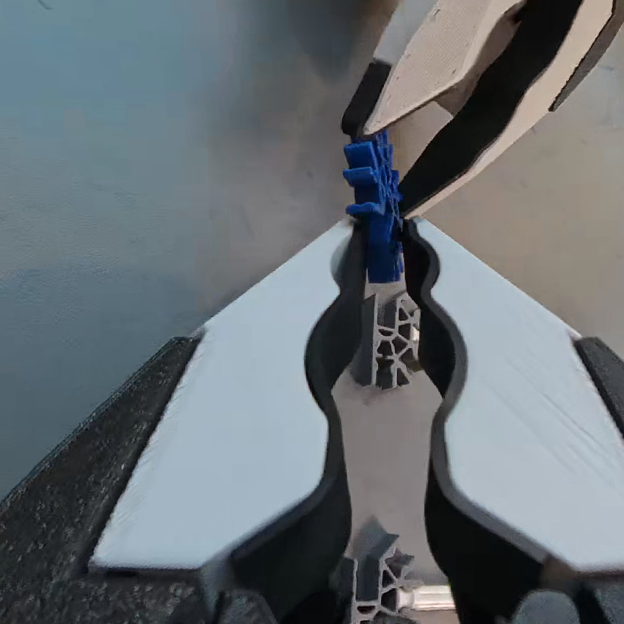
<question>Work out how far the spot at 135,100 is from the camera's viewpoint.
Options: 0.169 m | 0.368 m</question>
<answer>0.169 m</answer>
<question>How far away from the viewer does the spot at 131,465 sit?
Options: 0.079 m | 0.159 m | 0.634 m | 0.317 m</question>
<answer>0.079 m</answer>
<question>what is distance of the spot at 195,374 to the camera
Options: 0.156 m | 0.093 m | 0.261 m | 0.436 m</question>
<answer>0.093 m</answer>
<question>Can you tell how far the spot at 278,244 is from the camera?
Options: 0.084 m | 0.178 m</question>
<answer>0.178 m</answer>
